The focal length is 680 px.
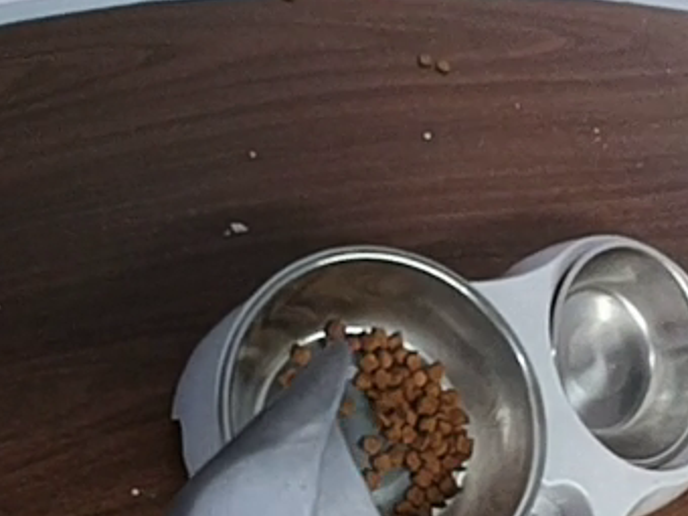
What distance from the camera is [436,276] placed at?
29.0cm

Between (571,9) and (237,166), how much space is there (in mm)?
349

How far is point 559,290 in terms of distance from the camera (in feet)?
1.05

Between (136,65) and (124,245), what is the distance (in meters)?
0.12

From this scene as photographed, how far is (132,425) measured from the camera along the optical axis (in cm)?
28.6

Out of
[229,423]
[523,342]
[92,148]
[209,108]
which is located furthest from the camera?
[209,108]

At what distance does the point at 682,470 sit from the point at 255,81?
1.048 ft

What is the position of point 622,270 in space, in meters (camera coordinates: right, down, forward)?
(0.153, 0.004, 0.356)

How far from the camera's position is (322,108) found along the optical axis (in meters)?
0.40

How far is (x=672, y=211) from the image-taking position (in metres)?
0.46

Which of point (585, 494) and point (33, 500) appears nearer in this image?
point (33, 500)

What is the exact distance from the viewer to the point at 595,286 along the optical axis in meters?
0.36

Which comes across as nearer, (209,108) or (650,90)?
(209,108)

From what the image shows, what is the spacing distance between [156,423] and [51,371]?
5.5 cm

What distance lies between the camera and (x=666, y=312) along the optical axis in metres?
0.36

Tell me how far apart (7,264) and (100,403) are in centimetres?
8.5

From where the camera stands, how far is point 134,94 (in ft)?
1.21

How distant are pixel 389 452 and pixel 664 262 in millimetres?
191

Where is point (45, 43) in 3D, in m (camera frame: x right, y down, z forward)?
(-0.177, -0.133, 0.372)

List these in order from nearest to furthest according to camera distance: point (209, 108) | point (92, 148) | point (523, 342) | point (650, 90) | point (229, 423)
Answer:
point (229, 423)
point (523, 342)
point (92, 148)
point (209, 108)
point (650, 90)

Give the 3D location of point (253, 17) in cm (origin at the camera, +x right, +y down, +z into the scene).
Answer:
(-5.7, -15.8, 42.5)

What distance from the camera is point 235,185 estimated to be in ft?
1.18
